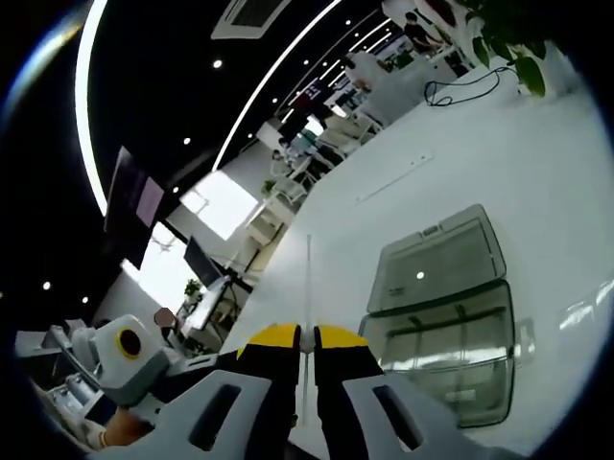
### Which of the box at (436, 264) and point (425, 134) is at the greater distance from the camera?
point (425, 134)

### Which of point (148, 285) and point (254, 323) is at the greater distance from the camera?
point (148, 285)

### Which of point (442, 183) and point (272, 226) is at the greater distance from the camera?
point (272, 226)

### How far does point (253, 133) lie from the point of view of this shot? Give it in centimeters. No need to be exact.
approx. 542 cm

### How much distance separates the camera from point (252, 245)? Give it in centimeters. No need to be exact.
approx. 509 cm

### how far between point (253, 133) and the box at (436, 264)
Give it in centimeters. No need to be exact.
approx. 631 cm

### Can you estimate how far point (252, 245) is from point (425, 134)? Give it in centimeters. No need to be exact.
approx. 497 cm

